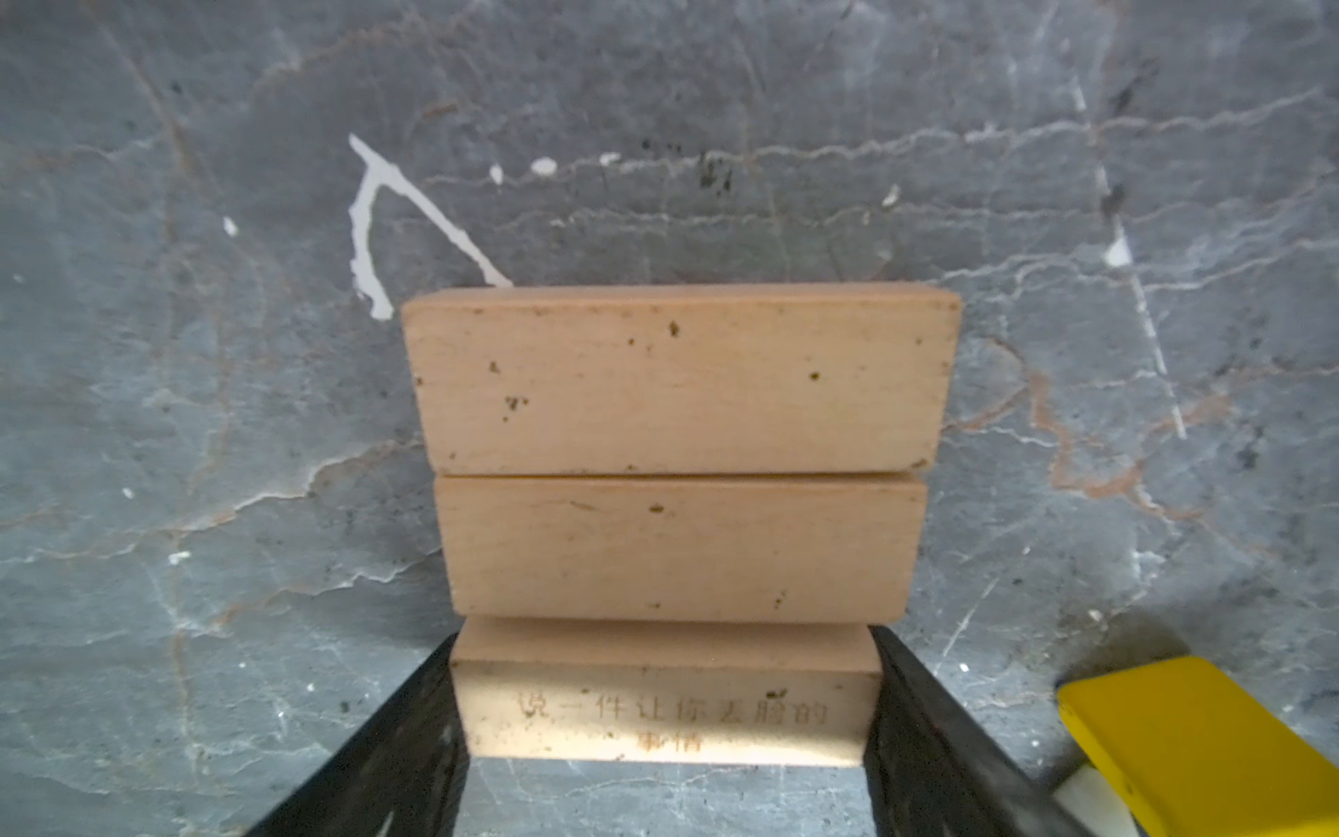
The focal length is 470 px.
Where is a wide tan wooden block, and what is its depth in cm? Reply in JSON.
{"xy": [671, 379], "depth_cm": 6.5}
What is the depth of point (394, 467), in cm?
8.6
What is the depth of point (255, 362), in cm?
8.1
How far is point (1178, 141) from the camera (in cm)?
6.8
